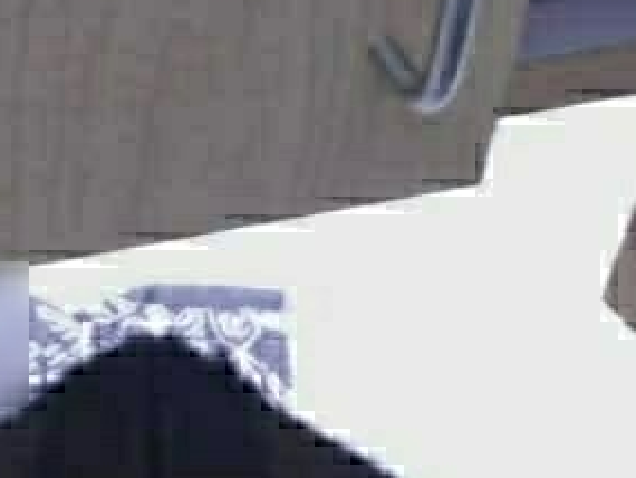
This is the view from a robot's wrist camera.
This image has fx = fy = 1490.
Operator: Depth estimate for point (570, 456), please. In inches, please.
Robot: 28.6
Operator: How far away from the viewer does point (224, 282) sit, in inches?
Robot: 31.1
Operator: depth of point (1, 291) relative to point (275, 139), how much more
In inches, please.
Robot: 14.6
Operator: What's the spatial distance between point (224, 282) and point (275, 139), in inches?
Robot: 17.5
Operator: Estimate the camera's range to point (456, 396). In inches, please.
Robot: 29.5
Operator: How much distance lies between point (1, 291) and point (570, 456), point to point, in inches?
Robot: 11.4
Operator: Depth check: which is nearer the camera, point (396, 65) or point (590, 311)?
Robot: point (396, 65)
